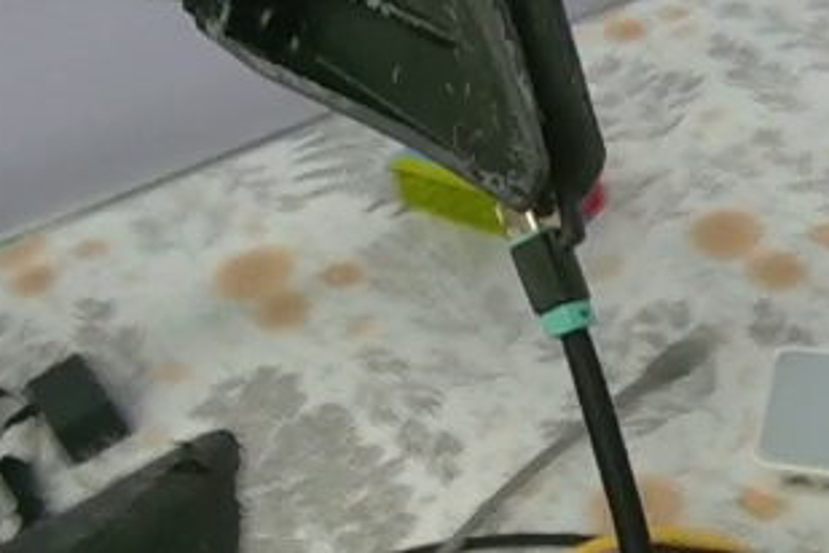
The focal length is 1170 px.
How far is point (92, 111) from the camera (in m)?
0.787
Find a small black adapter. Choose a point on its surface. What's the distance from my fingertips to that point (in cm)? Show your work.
Where the fingertips would meet: pixel (544, 454), depth ≈ 14.9 cm
Small black adapter: pixel (68, 398), depth ≈ 57.0 cm
Forward = object depth - fingertip depth = 57.0 - 14.9 = 42.1 cm
Right of the fingertips ≈ -23.7 cm
Down from the fingertips ≈ 2.5 cm
Distance = √(forward² + right² + down²) = √(42.1² + (-23.7)² + 2.5²) = 48.4 cm
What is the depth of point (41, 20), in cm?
73.7
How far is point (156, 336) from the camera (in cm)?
63.4
